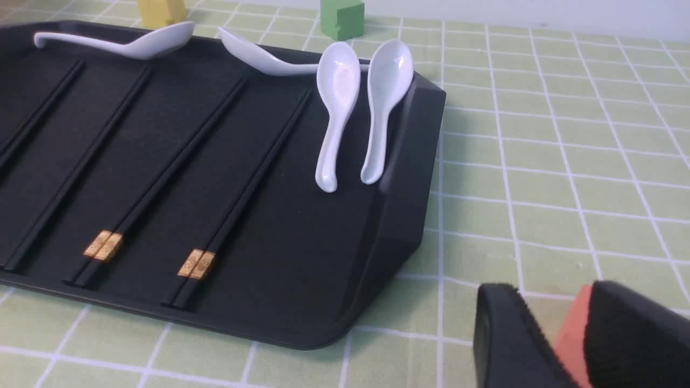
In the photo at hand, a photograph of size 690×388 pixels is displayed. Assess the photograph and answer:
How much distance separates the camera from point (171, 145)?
402mm

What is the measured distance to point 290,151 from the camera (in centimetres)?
39.8

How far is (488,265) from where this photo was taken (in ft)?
1.069

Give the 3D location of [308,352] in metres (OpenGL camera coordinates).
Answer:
(-0.026, -0.082, -0.268)

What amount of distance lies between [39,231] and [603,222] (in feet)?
1.302

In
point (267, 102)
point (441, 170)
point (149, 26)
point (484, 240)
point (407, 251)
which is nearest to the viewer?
point (407, 251)

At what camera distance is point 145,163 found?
384 mm

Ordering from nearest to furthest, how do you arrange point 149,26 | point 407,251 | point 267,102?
point 407,251, point 267,102, point 149,26

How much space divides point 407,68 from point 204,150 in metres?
0.192

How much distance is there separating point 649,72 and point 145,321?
0.548 meters

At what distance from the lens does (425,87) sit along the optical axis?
42.4 centimetres

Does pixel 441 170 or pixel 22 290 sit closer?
pixel 22 290

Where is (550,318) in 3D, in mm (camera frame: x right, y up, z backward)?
(118, -70, -298)

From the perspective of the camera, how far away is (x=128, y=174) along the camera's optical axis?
0.375m

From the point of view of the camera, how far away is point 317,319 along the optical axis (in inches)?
11.06

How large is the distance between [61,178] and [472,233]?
309 mm

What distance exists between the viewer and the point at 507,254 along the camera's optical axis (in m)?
0.335

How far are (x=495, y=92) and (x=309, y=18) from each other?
252 millimetres

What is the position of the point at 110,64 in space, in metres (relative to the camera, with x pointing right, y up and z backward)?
(-0.248, 0.140, -0.498)

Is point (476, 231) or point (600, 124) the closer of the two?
point (476, 231)

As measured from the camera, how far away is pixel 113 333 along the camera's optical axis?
27.9 centimetres

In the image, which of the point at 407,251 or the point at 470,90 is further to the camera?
the point at 470,90
